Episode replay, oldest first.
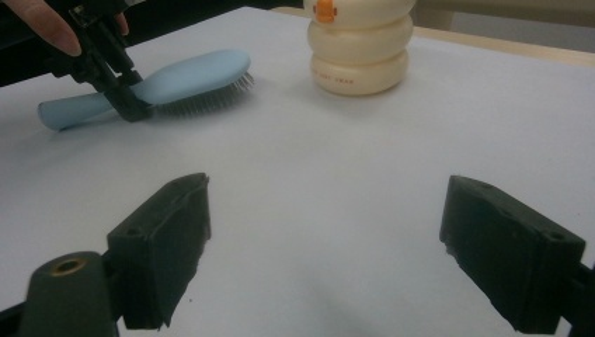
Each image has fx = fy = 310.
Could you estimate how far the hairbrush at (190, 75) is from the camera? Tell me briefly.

Approximately 29.7 cm.

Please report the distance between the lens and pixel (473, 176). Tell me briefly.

About 21.4 cm from the camera.

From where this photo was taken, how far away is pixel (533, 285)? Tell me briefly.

Depth: 6.7 cm.

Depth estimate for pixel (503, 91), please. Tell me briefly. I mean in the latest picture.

Depth: 29.0 cm.

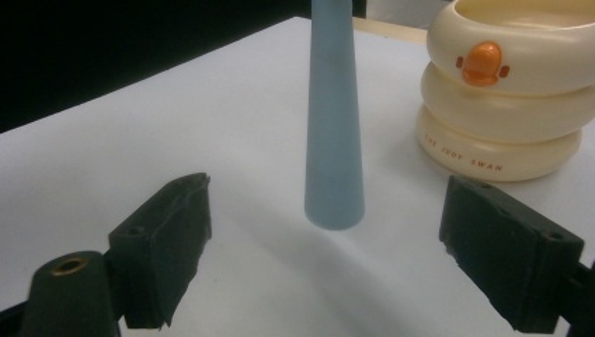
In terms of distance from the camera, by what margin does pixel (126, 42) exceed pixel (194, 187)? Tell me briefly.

Around 42.8 cm, I think.

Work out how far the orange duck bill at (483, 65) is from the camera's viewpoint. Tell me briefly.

It's roughly 15.7 cm from the lens.

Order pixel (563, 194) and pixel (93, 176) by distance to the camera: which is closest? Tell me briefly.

Pixel (563, 194) is closer to the camera.

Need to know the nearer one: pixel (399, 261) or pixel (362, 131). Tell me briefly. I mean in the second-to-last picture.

The nearer one is pixel (399, 261).

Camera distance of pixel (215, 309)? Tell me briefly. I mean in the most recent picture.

Depth: 17.0 cm.

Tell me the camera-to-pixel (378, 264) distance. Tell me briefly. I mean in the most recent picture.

Somewhere near 17.7 cm.

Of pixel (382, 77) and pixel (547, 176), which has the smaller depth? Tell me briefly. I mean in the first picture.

Pixel (547, 176), it seems.

